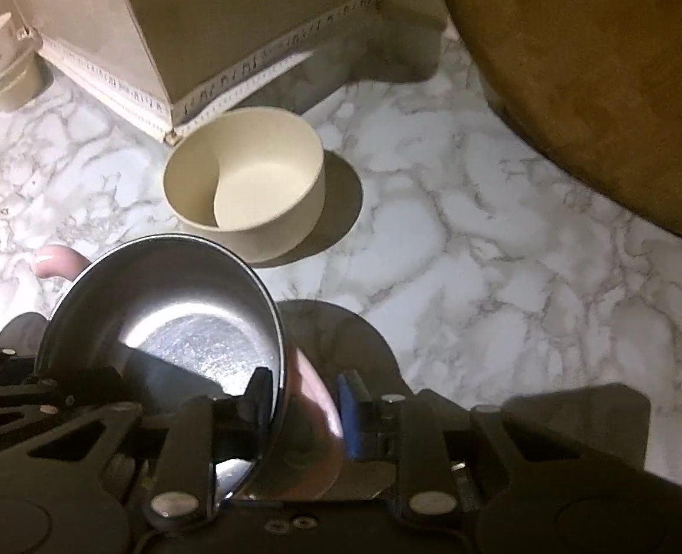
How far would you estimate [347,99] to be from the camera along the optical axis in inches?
15.06

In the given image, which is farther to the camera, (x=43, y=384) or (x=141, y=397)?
(x=141, y=397)

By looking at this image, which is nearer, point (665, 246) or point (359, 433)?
point (359, 433)

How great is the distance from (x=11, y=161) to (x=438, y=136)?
0.474m

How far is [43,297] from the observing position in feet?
0.982

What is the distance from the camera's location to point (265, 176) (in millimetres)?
338

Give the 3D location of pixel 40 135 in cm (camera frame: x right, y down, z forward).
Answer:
(-35.4, -17.0, 41.4)

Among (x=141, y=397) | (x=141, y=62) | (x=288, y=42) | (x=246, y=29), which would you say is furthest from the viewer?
(x=288, y=42)

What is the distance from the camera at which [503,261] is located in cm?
29.0

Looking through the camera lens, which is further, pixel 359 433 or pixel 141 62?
pixel 141 62

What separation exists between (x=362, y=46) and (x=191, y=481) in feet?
1.361

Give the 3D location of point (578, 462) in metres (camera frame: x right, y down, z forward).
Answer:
(0.043, 0.033, 0.065)

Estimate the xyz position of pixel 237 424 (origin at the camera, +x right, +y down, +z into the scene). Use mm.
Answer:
(-24, 35, 98)

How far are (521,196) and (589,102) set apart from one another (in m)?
0.093

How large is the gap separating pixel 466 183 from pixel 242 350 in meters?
0.224

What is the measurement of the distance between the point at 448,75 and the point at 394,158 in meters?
0.119

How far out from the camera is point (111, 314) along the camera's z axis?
17.9 cm

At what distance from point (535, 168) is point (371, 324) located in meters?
0.194

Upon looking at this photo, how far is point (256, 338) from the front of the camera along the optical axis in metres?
0.186

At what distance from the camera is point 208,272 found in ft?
0.589

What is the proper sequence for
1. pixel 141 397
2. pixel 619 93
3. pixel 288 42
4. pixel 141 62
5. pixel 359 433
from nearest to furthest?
pixel 359 433
pixel 141 397
pixel 619 93
pixel 141 62
pixel 288 42

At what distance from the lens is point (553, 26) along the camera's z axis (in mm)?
224

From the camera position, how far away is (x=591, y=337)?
259 millimetres
